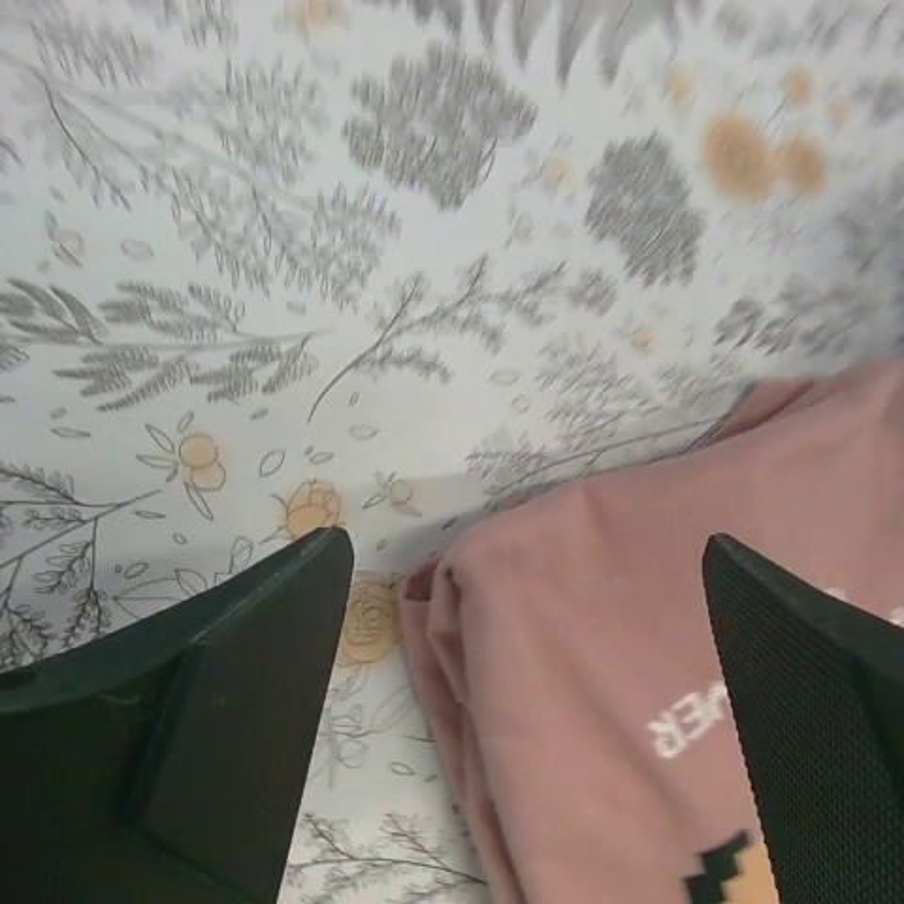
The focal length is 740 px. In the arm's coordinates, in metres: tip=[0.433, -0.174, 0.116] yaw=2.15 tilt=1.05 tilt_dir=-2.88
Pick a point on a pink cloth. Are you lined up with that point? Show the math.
Pink cloth: at (562, 645)
Going straight down, the gripper lands at: (370, 537)
Gap right in the image ≈ 0.055 m
Gap up in the image ≈ -0.034 m
Image right, in the arm's axes = (cos(yaw), sin(yaw)) = (cos(2.15), sin(2.15)) = (-0.547, 0.837)
Image up, in the arm's axes = (-sin(yaw), cos(yaw)) = (-0.837, -0.547)
Move = gap right · image right + gap up · image up = 0.055 · (-0.547, 0.837) + (-0.034) · (-0.837, -0.547) = (-0.002, 0.065) m
Target = tip + move = (0.433, -0.174) + (-0.002, 0.065) = (0.431, -0.109) m
Distance to move = √((-0.002)² + 0.065²) = 0.065 m
Lined up (within 0.02 m)? 0.065 ≥ 0.02, so no
